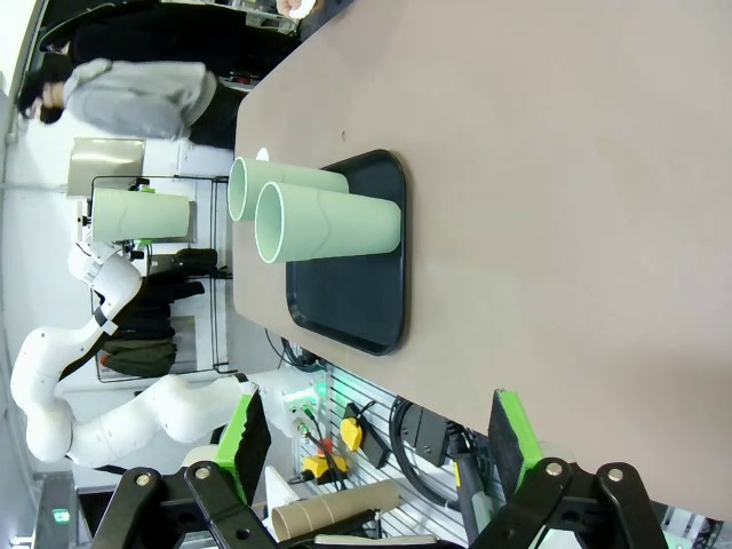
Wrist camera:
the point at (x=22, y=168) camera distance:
282.5 centimetres.
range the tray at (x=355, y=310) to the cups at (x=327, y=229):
19.1 centimetres.
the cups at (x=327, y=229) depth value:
42.8 centimetres.
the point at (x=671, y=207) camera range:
23.9 centimetres.
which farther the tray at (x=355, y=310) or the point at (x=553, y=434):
The tray at (x=355, y=310).
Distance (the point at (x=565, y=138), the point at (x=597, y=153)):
3.4 centimetres.
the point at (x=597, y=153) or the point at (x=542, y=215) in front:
The point at (x=597, y=153).
